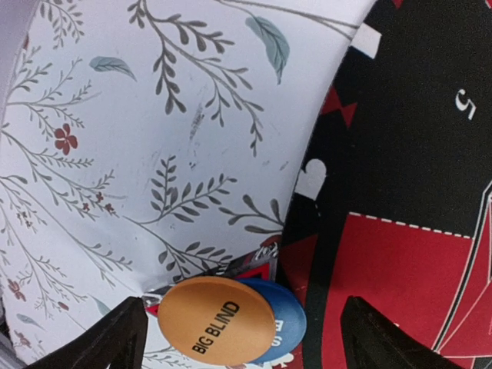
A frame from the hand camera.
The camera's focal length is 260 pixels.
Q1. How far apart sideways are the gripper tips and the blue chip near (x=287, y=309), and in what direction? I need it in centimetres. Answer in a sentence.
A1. My estimate is 1.7 cm right.

